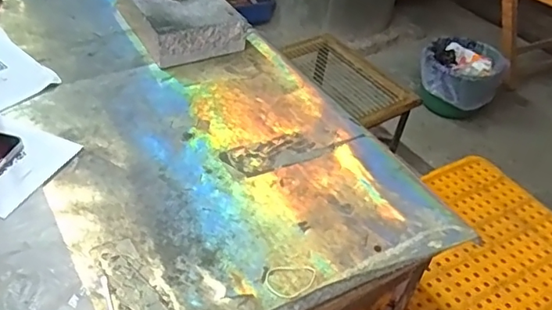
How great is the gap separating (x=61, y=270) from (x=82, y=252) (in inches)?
1.04

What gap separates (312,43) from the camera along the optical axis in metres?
1.324

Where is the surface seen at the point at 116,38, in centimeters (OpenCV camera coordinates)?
(-26.7, -19.4, 84.1)

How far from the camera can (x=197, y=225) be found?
22.91 inches

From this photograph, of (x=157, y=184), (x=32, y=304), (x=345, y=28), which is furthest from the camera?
(x=345, y=28)

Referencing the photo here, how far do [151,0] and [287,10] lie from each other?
97.3 centimetres

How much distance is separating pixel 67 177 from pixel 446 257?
662 millimetres

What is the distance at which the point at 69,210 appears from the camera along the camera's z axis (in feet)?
1.859

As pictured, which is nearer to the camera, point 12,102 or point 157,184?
point 157,184

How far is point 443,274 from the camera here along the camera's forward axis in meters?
0.921

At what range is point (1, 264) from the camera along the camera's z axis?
1.644 feet

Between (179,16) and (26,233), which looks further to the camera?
(179,16)

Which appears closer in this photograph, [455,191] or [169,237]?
[169,237]

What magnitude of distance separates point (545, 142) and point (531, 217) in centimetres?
62.1

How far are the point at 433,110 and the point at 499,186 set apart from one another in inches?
21.60

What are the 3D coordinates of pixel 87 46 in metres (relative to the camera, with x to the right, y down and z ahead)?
(-0.305, -0.176, 0.814)

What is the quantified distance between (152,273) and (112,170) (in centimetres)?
16.0

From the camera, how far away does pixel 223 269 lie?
1.781ft

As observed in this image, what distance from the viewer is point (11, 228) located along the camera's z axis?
54.2 cm

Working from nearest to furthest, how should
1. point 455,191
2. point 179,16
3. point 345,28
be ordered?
1. point 179,16
2. point 455,191
3. point 345,28

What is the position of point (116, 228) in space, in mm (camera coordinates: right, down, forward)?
(-177, 82, 566)

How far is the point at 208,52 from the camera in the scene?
31.85 inches

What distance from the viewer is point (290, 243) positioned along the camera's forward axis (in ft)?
1.889
